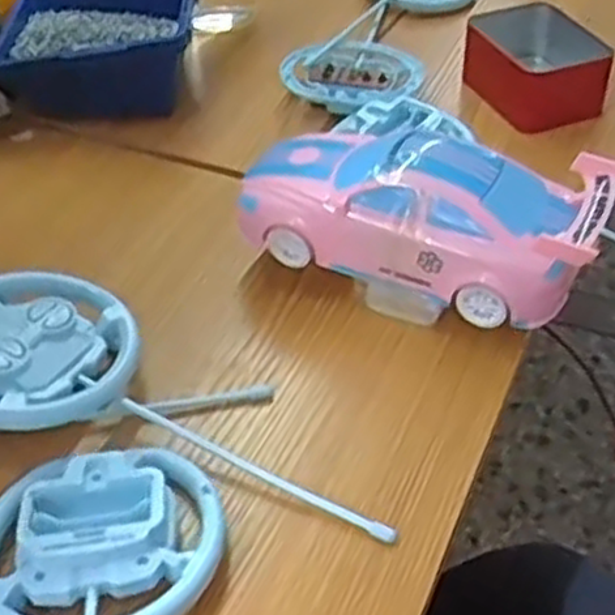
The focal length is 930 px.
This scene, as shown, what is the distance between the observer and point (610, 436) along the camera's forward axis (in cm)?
132.6

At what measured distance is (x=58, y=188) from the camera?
619 millimetres

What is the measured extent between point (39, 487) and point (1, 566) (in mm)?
34

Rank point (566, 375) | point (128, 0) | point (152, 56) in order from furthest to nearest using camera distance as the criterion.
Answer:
point (566, 375) > point (128, 0) > point (152, 56)

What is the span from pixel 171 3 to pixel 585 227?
1.262ft

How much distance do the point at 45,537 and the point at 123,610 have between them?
44 millimetres

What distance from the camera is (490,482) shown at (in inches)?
51.47

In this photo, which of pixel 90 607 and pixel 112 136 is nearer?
pixel 90 607

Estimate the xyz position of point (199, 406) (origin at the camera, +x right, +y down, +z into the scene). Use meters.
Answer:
(-0.055, 0.050, 0.482)

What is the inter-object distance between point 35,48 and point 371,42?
24.6 cm

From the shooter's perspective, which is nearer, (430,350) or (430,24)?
(430,350)

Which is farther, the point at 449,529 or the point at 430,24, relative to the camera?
the point at 430,24

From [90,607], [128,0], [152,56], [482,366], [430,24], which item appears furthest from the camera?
[430,24]

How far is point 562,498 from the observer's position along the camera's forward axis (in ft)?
4.181

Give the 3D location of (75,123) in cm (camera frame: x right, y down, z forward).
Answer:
(-16.8, -13.3, 67.6)

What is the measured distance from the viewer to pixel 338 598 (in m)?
0.408

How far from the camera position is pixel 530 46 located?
688mm

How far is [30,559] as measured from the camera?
393 mm

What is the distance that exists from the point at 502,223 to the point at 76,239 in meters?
0.285

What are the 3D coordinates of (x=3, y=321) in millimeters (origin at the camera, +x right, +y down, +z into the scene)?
(-153, 7, 480)

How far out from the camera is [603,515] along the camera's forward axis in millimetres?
1249

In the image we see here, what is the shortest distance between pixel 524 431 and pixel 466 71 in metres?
0.781

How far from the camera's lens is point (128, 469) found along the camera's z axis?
1.392 ft
